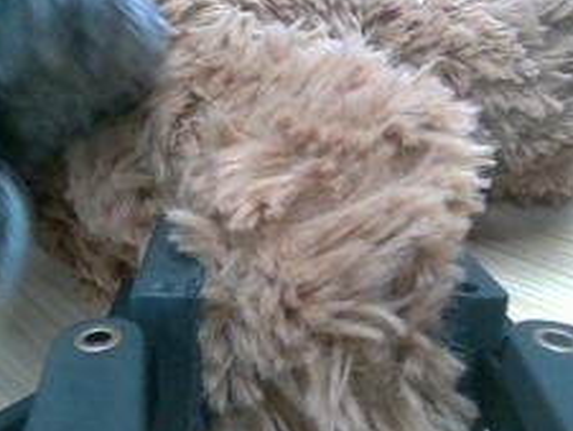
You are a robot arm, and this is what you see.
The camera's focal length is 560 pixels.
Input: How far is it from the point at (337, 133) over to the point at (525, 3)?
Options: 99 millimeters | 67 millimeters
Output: 99 millimeters
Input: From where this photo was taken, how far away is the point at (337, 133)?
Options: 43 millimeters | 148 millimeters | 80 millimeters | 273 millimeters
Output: 80 millimeters
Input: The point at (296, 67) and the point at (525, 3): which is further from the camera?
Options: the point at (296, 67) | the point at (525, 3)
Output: the point at (525, 3)
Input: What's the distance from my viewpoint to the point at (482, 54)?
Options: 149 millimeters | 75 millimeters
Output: 149 millimeters
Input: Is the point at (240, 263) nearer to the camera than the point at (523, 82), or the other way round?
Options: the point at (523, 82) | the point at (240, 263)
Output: the point at (240, 263)
